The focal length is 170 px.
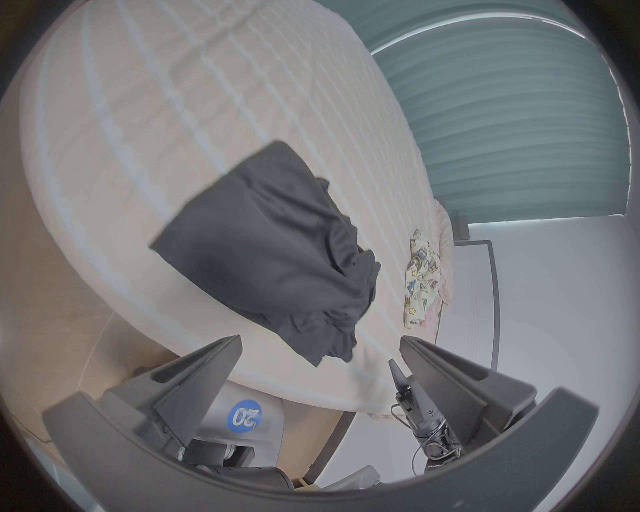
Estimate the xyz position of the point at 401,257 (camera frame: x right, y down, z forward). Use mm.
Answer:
(260, 3, 520)

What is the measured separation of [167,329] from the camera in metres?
0.117

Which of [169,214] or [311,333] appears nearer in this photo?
[169,214]

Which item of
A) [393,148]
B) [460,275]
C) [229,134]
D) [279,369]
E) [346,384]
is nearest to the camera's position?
[229,134]

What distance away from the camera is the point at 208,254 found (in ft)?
0.453

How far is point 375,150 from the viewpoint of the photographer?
0.432 metres

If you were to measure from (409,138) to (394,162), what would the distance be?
1.719ft

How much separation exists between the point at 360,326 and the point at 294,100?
442mm

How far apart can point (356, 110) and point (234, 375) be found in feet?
2.017

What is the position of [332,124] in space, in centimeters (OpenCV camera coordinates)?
(2.6, -26.8, 29.8)

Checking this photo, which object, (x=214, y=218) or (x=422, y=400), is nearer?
(x=214, y=218)

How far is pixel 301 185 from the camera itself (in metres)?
0.199

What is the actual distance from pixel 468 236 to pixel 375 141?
1595 mm

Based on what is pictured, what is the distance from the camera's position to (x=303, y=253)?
200 millimetres

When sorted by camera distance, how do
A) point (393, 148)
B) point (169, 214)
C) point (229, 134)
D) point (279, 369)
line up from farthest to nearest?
point (393, 148)
point (279, 369)
point (229, 134)
point (169, 214)

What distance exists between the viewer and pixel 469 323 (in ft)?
3.125

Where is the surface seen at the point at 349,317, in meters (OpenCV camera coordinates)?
(0.046, 0.093, 0.252)

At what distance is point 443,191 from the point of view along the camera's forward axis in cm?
143.9

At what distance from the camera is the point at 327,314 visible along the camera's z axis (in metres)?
0.234

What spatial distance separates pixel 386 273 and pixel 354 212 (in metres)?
0.193

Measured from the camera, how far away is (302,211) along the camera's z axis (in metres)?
0.205

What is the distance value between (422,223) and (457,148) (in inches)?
40.36

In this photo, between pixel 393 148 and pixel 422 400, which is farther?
pixel 393 148
